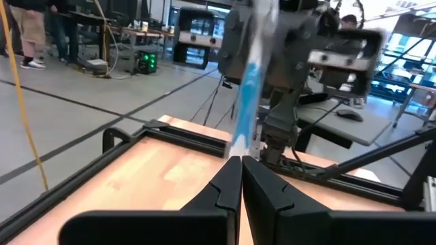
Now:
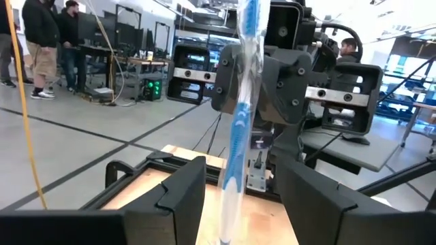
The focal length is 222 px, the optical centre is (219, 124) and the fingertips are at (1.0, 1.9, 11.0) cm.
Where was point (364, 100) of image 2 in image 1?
[363, 65]
